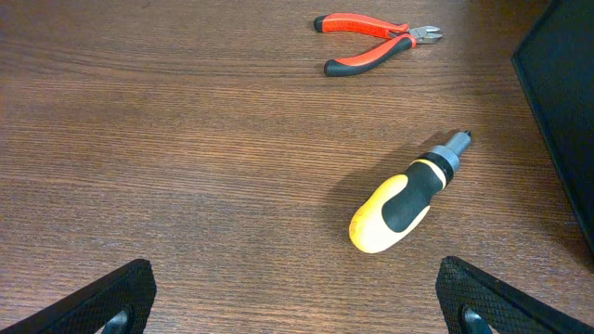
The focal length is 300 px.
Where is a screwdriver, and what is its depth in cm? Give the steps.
Pixel: (394, 209)
Edges: (399, 174), (429, 205)
Apparent span = sqrt((429 - 399)^2 + (205 - 174)^2) = 43 px
True span ≈ 2.4 cm
Depth = focal length * true span / apparent span = 300 * 2.4 / 43 = 16.7 cm
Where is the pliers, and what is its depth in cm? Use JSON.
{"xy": [405, 37], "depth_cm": 25.2}
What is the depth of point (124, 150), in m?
0.222
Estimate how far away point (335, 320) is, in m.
0.166
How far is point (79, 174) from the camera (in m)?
0.214
